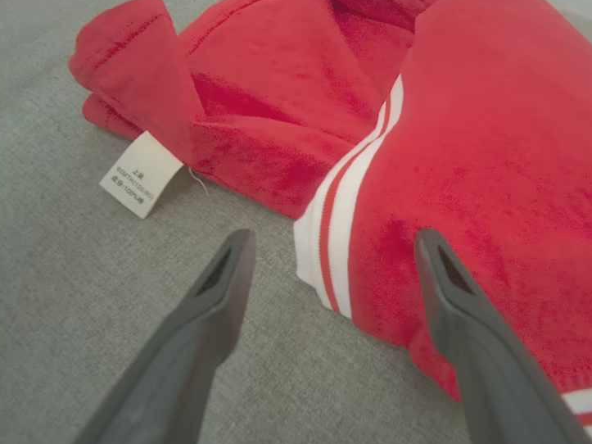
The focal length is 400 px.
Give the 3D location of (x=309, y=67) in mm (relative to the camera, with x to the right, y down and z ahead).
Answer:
(8, -87, 224)

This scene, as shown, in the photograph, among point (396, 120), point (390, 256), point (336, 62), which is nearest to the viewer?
point (390, 256)

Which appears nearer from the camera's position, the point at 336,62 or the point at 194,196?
the point at 194,196

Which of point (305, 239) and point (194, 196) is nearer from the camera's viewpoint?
point (305, 239)

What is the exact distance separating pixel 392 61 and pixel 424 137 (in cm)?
9.9

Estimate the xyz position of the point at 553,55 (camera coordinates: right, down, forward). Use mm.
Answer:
(104, -68, 149)

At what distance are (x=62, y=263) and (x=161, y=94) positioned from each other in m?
0.083

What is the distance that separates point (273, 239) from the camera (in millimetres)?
172

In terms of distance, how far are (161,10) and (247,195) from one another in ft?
0.327

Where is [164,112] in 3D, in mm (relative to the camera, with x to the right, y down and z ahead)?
(-57, -48, 183)

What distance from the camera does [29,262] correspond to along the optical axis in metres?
0.187

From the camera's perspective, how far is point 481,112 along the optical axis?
0.139m

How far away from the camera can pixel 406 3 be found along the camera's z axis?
0.227 metres

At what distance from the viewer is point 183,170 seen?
0.656 ft

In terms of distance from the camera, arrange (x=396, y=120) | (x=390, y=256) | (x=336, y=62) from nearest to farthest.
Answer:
(x=390, y=256) < (x=396, y=120) < (x=336, y=62)

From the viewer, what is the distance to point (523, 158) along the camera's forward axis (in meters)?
0.128

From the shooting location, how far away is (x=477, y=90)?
0.145 m

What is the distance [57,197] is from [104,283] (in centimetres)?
5.8

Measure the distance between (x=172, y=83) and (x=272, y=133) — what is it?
5.4 centimetres

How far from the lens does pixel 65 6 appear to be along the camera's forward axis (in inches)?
12.43

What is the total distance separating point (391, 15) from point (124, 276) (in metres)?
0.209

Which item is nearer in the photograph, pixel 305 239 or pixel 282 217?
pixel 305 239

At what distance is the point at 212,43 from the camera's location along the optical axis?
244mm
